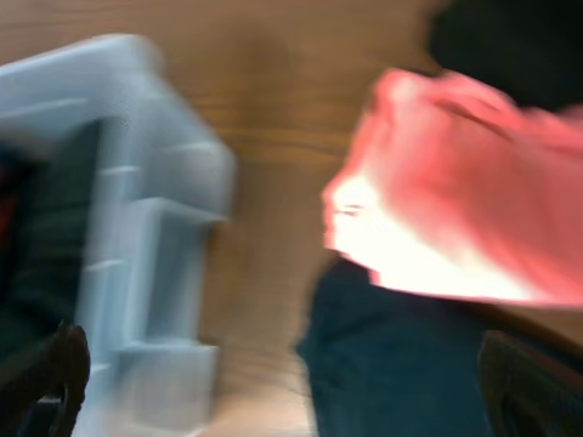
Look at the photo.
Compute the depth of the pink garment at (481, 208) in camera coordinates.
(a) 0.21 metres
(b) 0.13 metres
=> a
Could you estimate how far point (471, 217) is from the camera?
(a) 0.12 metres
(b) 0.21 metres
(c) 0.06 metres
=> b
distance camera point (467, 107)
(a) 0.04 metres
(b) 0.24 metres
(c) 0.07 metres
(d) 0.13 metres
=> b
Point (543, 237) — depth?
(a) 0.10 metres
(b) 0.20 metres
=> b
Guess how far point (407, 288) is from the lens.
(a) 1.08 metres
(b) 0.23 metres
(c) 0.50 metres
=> b
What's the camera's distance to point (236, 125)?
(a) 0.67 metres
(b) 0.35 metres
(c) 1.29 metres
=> b
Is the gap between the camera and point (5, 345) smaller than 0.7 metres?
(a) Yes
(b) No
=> a
